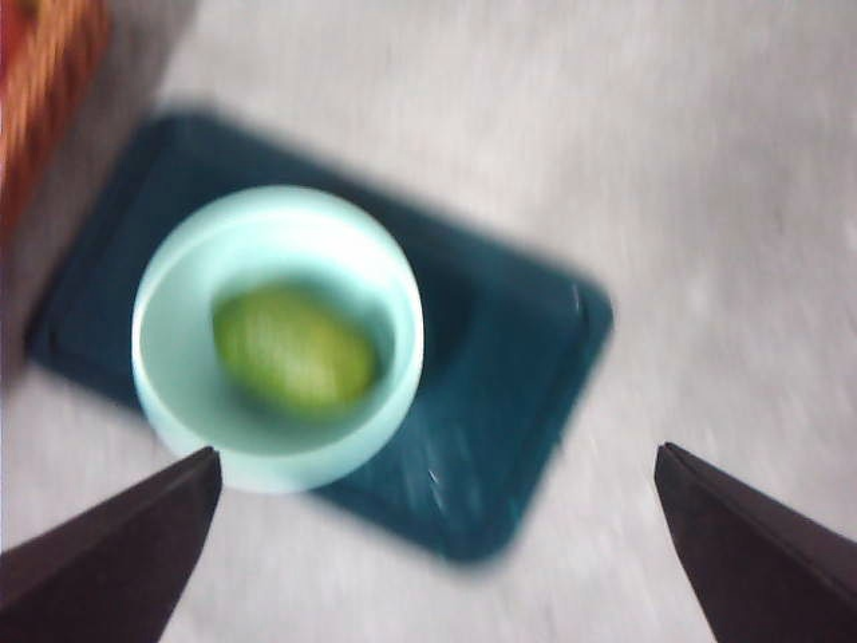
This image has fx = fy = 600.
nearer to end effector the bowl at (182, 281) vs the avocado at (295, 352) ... The avocado
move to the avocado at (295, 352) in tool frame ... Left by 6.1 cm, then down by 3.3 cm, then forward by 12.8 cm
